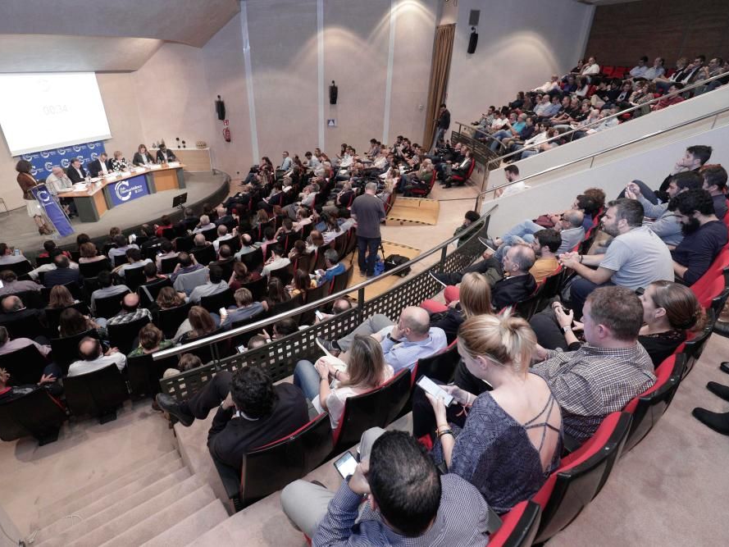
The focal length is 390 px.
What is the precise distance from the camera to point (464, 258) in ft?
16.5

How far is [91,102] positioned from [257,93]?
5.04 meters

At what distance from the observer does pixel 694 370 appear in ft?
9.79

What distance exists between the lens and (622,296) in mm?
1806

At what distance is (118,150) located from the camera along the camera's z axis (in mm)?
12656

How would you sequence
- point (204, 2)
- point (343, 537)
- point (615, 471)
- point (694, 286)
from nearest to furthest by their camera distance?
point (343, 537) < point (615, 471) < point (694, 286) < point (204, 2)

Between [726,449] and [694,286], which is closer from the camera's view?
[726,449]

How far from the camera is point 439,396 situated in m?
1.81

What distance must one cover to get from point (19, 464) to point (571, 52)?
1765 centimetres

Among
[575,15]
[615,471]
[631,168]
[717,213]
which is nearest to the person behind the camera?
[615,471]

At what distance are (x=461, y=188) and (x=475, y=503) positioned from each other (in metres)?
10.5

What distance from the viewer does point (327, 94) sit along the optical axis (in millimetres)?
14307

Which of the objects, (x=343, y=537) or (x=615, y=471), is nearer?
(x=343, y=537)

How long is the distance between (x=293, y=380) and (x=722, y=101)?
8231mm

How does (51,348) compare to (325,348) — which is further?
(51,348)

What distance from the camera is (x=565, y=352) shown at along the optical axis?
2.39 meters

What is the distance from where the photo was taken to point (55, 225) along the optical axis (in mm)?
8529

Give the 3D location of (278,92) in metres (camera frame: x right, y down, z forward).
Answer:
(-3.06, -6.39, 13.86)

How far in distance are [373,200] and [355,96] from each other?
1008cm

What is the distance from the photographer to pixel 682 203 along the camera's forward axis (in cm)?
330

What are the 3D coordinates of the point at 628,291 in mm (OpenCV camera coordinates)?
(1201, 83, 1821)

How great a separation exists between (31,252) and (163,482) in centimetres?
731

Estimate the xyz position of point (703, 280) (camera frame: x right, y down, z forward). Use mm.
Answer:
(2634, 52, 3117)
